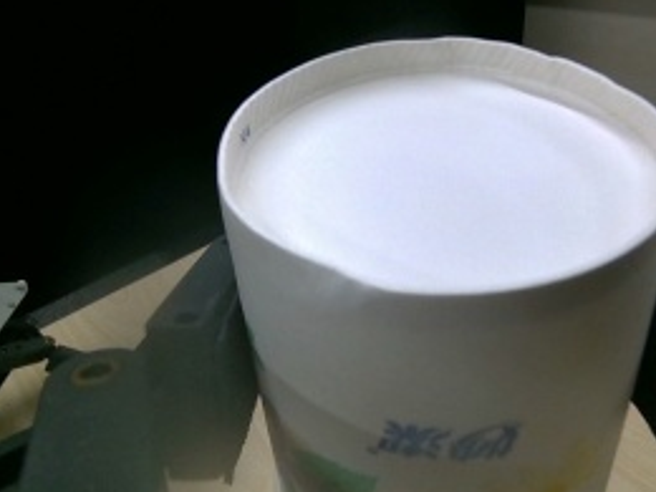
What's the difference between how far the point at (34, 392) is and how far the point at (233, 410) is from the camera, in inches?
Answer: 15.5 in
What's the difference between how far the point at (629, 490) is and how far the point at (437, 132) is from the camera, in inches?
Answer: 9.1 in
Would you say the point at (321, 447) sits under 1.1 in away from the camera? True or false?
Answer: false
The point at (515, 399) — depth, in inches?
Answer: 2.3 in
